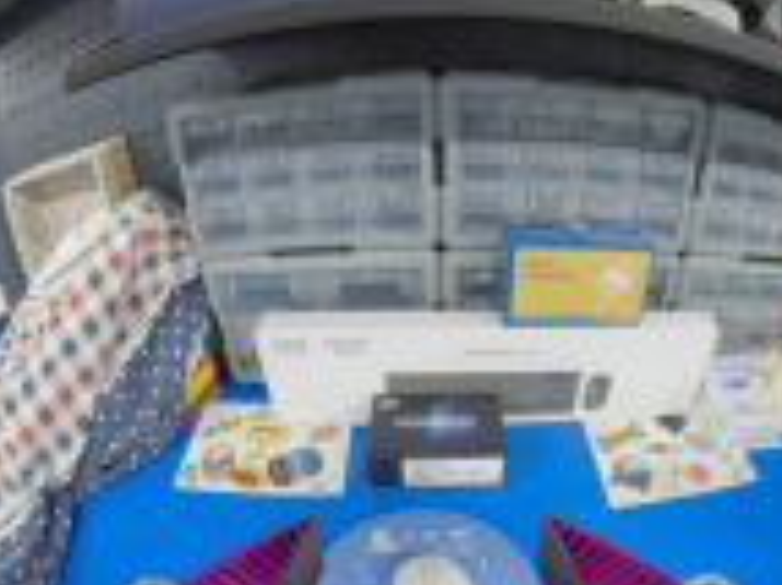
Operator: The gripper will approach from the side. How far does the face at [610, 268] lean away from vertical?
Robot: 2°
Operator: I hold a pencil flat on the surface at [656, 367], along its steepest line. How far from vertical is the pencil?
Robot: 1°
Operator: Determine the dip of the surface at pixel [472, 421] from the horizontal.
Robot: 2°
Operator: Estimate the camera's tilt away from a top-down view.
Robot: 60°
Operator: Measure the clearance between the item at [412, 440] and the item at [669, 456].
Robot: 11.4 cm
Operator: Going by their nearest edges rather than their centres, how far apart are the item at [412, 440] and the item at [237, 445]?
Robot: 3.6 cm
